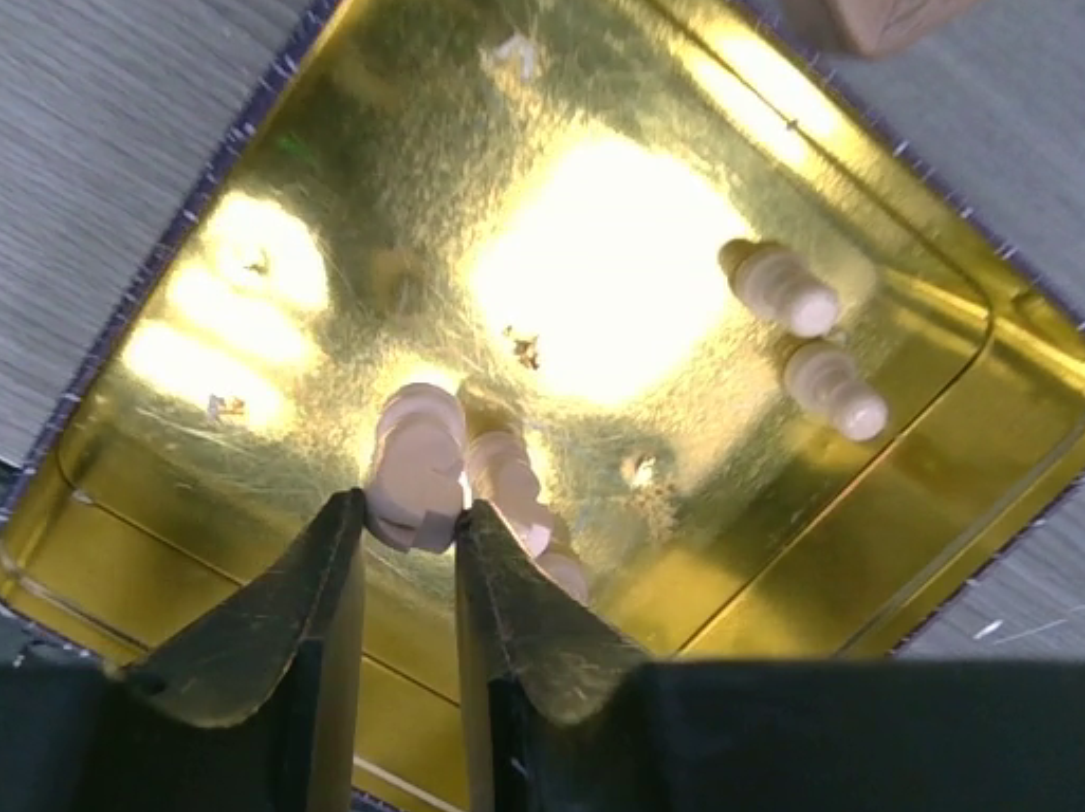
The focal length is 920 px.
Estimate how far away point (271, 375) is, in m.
0.218
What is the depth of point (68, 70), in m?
0.192
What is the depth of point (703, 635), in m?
0.255
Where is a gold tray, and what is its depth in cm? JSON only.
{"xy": [544, 121], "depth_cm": 19.7}
